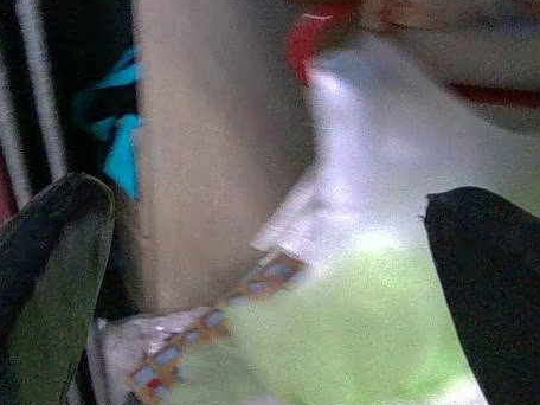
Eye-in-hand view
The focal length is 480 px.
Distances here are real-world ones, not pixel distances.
distance from pixel <140, 74> to pixel <19, 353> is roughly 433 millimetres
Of pixel <205, 256> and pixel <396, 65>, the more distant from the viewpoint is pixel <205, 256>.
From the lens, pixel <75, 317> is about 80 millimetres away.
The camera depth at pixel <300, 287> is 246 millimetres.
Depth comparison of pixel <355, 116> and pixel <140, 74>: the farther is pixel <140, 74>.
Relative to the camera, pixel <19, 353> sits at a depth of 60 millimetres.
Measured point to point, pixel <205, 256> and pixel <75, 317> are 564 millimetres apart.
The distance of pixel <396, 65> from pixel <355, 116> is about 25 millimetres.
